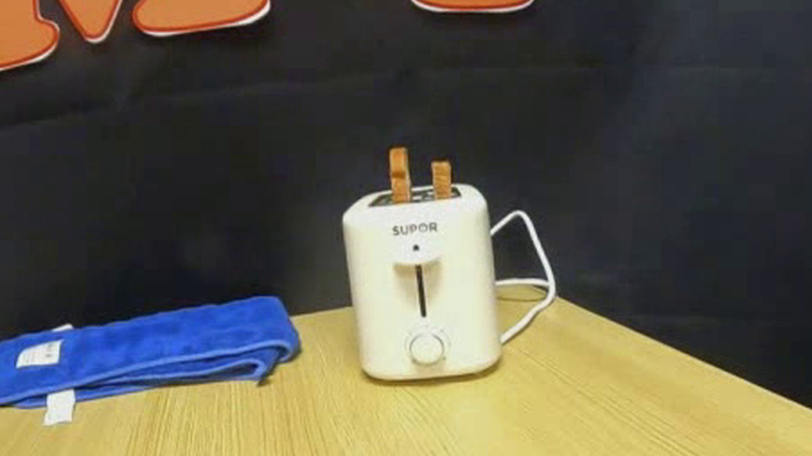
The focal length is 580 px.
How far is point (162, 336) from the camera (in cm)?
64.8
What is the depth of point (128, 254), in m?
0.687
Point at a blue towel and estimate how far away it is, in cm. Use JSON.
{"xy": [218, 342], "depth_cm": 61.3}
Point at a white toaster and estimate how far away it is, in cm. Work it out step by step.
Position in the image: (417, 243)
Endpoints: (350, 270), (493, 259)
Apparent span = √((493 - 350)² + (270 - 259)²) = 143 px
Real span ≈ 12.4 cm
Depth = focal length × real span / apparent span = 580 × 12.4 / 143 = 50.3 cm
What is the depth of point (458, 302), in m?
0.483
